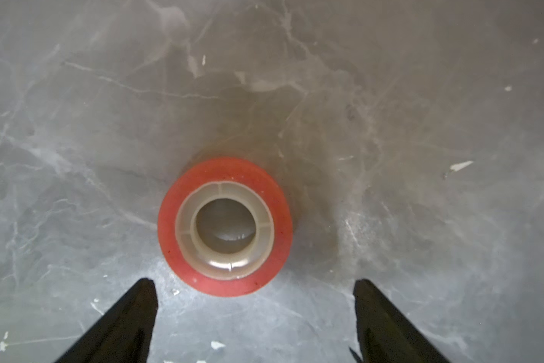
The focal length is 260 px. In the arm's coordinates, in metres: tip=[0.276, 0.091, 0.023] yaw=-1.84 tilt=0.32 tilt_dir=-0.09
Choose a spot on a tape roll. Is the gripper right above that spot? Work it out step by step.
Tape roll: at (222, 274)
Where the gripper would land: (252, 268)
Offset right in the picture ≈ -0.013 m
Offset up in the picture ≈ -0.002 m
Picture right, in the arm's axes = (cos(yaw), sin(yaw)) = (cos(-1.84), sin(-1.84)) = (-0.266, -0.964)
Picture up, in the arm's axes = (-sin(yaw), cos(yaw)) = (0.964, -0.266)
Move = offset right × picture right + offset up × picture up = -0.013 × (-0.266, -0.964) + (-0.002) × (0.964, -0.266) = (0.002, 0.013) m
Goal = tip + move = (0.276, 0.091) + (0.002, 0.013) = (0.278, 0.104) m
Length of the move = √(0.002² + 0.013²) = 0.013 m
Lined up (within 0.02 m)? 0.013 < 0.02, so yes
